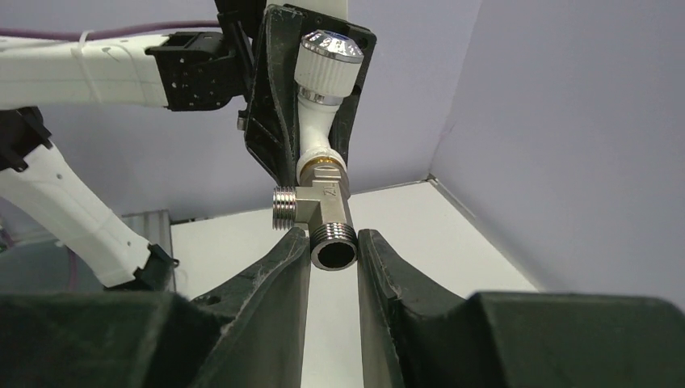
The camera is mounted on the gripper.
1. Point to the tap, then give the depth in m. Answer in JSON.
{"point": [328, 73], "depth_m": 0.197}
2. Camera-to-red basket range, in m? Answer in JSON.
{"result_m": null}
